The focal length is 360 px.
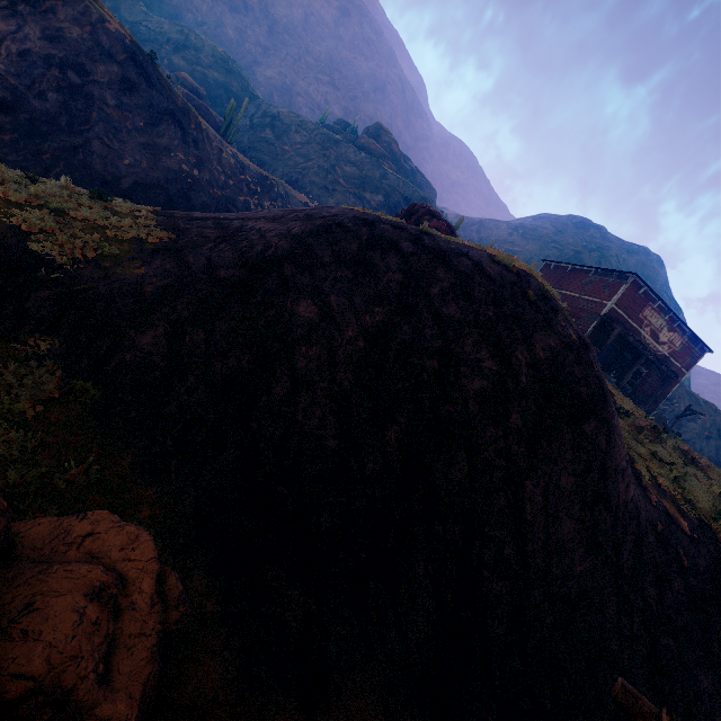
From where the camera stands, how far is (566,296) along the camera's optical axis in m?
26.0

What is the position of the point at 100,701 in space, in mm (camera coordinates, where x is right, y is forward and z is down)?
(-1898, 2635, 2491)

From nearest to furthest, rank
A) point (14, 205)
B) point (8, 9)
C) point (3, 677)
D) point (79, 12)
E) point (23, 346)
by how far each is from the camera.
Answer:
point (3, 677)
point (23, 346)
point (14, 205)
point (8, 9)
point (79, 12)

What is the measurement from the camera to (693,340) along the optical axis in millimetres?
25359

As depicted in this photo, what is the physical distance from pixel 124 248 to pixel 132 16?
70301 mm

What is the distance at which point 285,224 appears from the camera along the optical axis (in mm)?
13742

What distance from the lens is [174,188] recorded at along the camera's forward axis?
2302cm

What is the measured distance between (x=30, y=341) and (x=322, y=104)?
82594 millimetres

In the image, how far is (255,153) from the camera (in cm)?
4828

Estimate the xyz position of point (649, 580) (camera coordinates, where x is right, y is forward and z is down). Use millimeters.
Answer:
(6619, 8258, 5045)

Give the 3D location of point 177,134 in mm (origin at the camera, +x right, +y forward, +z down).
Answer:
(-12870, 25344, -15879)

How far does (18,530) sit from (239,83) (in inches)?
2862

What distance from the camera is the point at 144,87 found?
23594mm

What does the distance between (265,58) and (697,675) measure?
96472 millimetres

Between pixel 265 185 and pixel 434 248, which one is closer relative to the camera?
pixel 434 248

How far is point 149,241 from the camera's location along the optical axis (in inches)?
430

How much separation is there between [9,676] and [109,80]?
29271 millimetres

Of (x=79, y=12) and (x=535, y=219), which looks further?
(x=535, y=219)

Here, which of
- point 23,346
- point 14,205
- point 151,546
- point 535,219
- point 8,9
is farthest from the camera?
point 535,219

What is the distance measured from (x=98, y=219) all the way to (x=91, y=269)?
3.05 m

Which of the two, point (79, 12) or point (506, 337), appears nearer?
point (506, 337)

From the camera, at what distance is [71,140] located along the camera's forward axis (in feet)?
62.0

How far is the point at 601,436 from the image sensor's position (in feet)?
28.2
